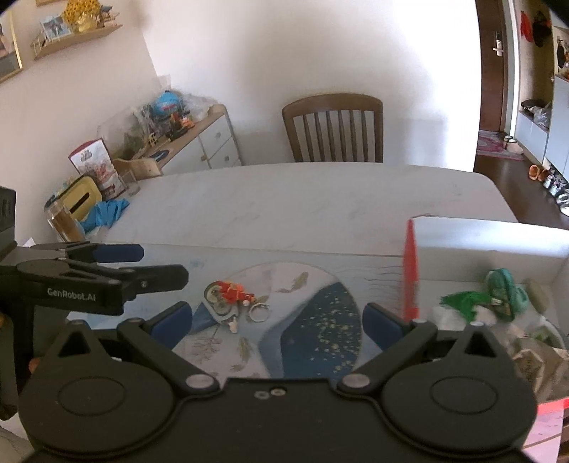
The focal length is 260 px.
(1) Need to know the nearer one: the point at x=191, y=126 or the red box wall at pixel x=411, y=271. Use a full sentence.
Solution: Comparing the point at x=191, y=126 and the red box wall at pixel x=411, y=271, the smaller distance from the camera belongs to the red box wall at pixel x=411, y=271.
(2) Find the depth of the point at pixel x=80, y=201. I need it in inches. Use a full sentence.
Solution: In camera coordinates, the point at pixel x=80, y=201 has a depth of 26.8 inches.
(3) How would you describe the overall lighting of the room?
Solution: Bright and even
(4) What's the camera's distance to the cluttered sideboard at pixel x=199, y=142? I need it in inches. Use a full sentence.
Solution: The camera sees the cluttered sideboard at pixel x=199, y=142 at a depth of 41.2 inches.
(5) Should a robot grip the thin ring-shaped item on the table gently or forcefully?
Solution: Gently
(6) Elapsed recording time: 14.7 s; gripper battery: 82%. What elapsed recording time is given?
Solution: The elapsed recording time is 14.7 s.
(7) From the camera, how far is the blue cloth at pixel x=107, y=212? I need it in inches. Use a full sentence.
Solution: The estimated depth of the blue cloth at pixel x=107, y=212 from the camera is 26.4 inches.
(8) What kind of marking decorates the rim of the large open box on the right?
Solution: It has a reddish-pink rim with a pale speckled pattern.
